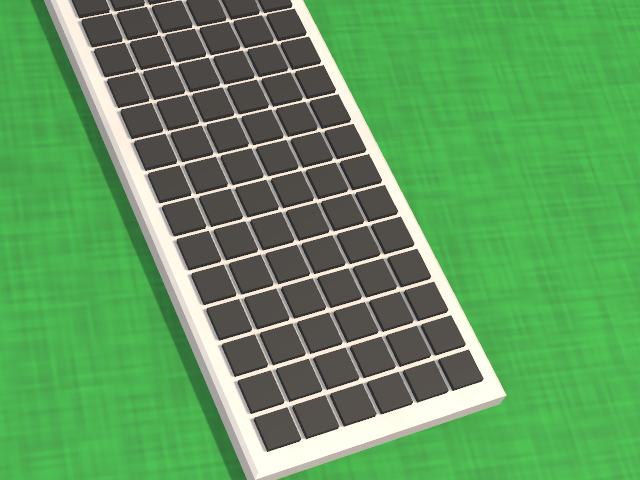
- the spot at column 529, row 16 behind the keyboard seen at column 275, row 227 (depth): 132 millimeters
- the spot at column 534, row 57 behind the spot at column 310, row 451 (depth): 169 millimeters
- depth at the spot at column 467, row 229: 750 millimeters
